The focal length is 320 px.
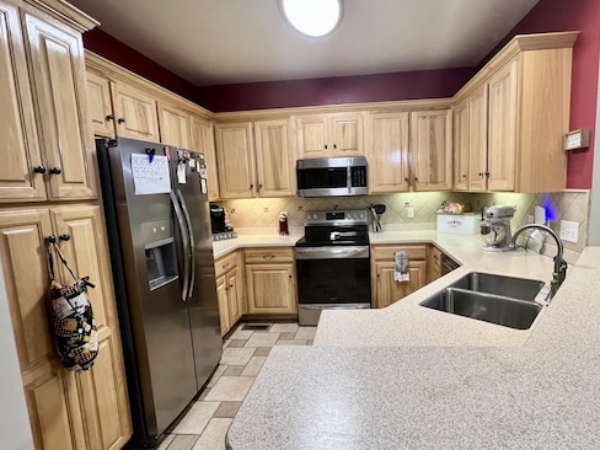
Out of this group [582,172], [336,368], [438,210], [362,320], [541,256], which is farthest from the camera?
[438,210]

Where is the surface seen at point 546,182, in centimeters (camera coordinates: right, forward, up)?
(156, 188, 27)

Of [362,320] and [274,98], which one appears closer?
[362,320]

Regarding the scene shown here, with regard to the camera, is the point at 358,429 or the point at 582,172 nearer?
the point at 358,429

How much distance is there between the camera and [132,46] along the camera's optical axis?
9.55 feet

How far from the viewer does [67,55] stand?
1597mm

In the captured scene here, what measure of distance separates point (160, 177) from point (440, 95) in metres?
2.95

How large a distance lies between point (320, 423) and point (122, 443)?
1.81 metres

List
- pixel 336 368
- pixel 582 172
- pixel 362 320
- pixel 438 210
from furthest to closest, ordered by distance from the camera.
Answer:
pixel 438 210 → pixel 582 172 → pixel 362 320 → pixel 336 368

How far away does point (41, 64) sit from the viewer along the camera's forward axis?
4.82ft

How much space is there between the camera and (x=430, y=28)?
98.8 inches

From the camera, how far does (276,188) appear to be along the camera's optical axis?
11.9 feet

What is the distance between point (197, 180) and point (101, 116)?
2.24 ft

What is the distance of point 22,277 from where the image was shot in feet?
4.42

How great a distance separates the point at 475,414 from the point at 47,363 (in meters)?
1.62

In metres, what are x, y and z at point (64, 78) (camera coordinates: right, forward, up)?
(-1.02, 1.57, 0.65)

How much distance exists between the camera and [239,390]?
94.6 inches

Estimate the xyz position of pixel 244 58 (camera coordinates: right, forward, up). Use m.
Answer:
(-0.49, 3.11, 1.54)

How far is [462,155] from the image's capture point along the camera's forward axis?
295 cm

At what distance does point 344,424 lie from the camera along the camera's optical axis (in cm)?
53

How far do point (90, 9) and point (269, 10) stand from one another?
120cm

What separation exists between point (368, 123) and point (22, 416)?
10.6 feet

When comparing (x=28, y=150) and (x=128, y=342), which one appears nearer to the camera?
(x=28, y=150)
